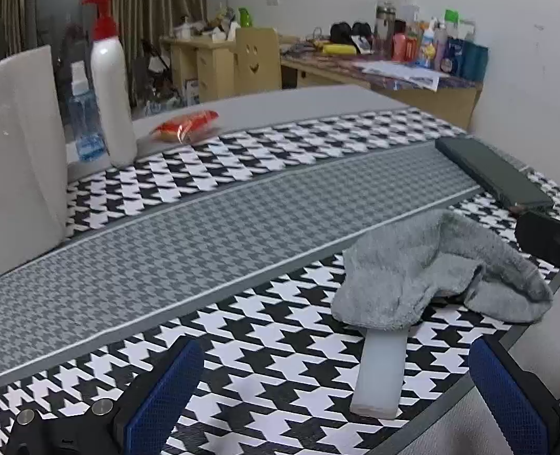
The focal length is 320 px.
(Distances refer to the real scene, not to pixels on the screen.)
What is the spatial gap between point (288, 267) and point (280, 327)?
47 millimetres

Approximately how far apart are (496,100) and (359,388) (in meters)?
1.17

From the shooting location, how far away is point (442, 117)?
35.27 inches

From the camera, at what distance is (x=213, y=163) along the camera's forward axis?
1.085 feet

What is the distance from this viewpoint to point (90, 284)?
0.652 feet

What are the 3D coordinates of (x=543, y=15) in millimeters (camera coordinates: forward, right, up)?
(596, 790, 716)

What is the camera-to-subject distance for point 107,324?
0.567ft

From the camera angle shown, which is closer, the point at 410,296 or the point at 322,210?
the point at 410,296

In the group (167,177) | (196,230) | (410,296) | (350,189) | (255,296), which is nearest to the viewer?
(410,296)

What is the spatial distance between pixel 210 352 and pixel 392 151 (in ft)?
0.99

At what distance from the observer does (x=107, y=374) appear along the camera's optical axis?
14.7 centimetres

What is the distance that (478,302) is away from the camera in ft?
0.56

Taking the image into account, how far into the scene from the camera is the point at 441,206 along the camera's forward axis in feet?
0.86

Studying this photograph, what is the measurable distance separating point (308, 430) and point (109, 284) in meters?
0.16

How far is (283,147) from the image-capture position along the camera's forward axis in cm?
35.8

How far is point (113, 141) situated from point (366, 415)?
1.134 feet

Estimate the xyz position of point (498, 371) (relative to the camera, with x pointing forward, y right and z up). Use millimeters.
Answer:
(73, 64, -44)

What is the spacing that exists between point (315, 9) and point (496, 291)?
6.247ft

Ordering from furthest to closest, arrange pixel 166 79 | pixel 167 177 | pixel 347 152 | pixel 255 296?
pixel 166 79 → pixel 347 152 → pixel 167 177 → pixel 255 296

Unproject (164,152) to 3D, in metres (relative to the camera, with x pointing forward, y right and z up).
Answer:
(0.360, -0.139, 0.088)

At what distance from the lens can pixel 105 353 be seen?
6.17 inches

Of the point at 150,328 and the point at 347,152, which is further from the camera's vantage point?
the point at 347,152
